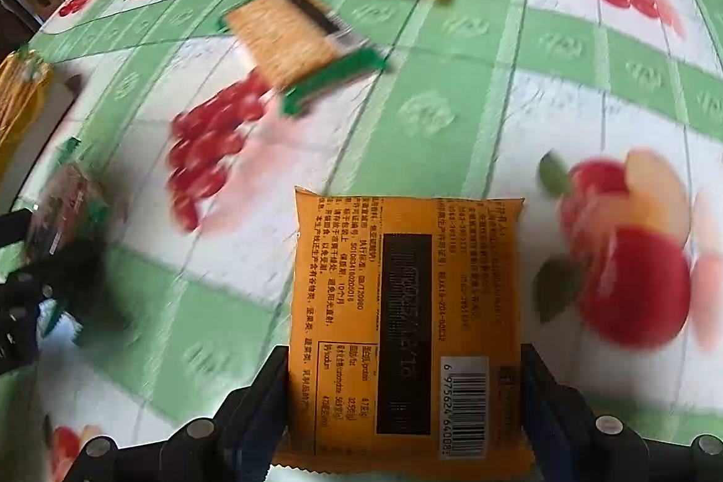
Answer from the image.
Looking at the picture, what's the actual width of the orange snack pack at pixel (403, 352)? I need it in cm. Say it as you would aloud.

six centimetres

